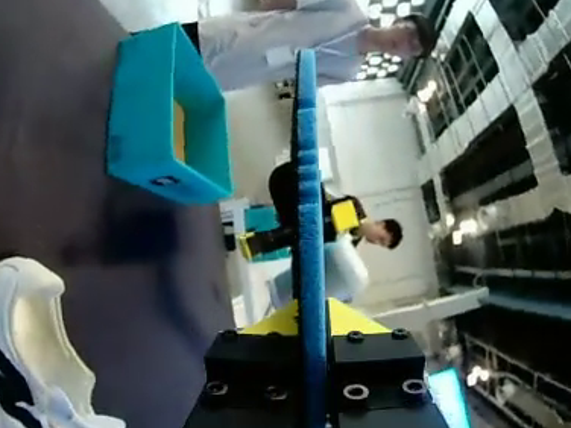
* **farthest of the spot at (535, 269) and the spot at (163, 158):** spot at (535, 269)
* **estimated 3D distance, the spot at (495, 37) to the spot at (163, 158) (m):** 5.33
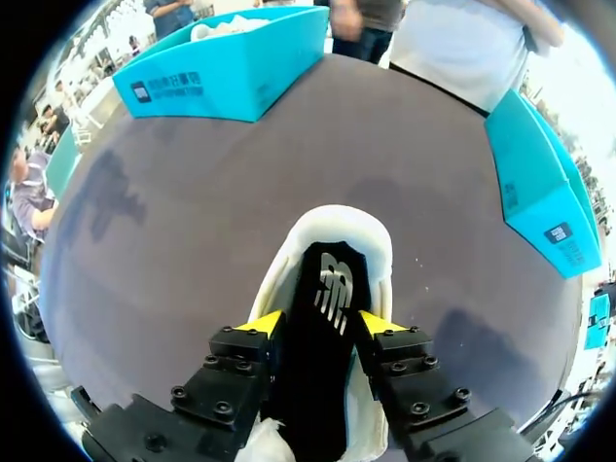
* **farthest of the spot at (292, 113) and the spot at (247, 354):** spot at (292, 113)
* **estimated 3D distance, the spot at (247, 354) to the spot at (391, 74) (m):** 0.53
